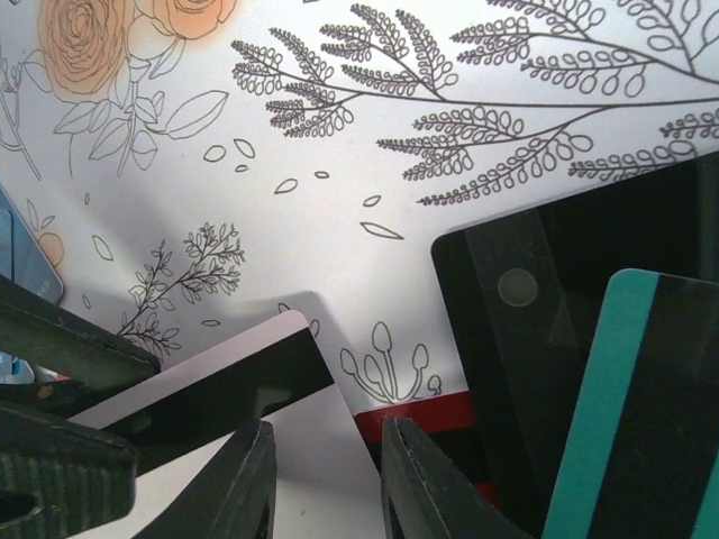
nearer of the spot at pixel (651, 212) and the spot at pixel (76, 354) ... spot at pixel (651, 212)
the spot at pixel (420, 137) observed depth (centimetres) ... 9.1
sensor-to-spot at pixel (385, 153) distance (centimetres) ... 9.4
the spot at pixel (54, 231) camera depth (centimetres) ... 13.8
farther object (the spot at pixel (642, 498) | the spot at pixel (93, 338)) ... spot at pixel (93, 338)
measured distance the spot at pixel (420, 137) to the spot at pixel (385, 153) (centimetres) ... 0.7
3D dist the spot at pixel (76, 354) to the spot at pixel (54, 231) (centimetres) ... 5.8
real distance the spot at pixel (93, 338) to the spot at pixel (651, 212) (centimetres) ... 10.5
